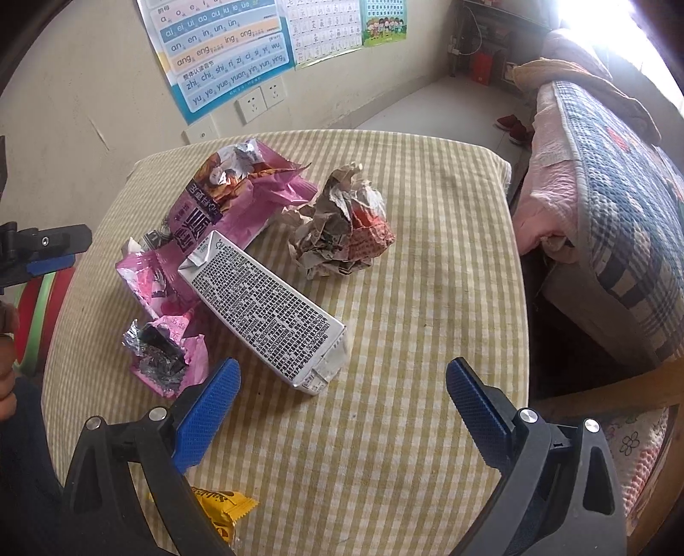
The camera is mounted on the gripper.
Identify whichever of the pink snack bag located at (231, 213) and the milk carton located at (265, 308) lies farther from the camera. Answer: pink snack bag
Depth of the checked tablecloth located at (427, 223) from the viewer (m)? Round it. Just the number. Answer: 0.20
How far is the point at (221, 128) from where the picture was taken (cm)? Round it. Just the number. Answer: 57
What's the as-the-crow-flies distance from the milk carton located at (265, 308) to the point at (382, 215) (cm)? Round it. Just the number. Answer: 9
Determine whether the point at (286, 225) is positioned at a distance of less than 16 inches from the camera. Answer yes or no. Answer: Yes
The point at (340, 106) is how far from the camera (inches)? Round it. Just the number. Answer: 35
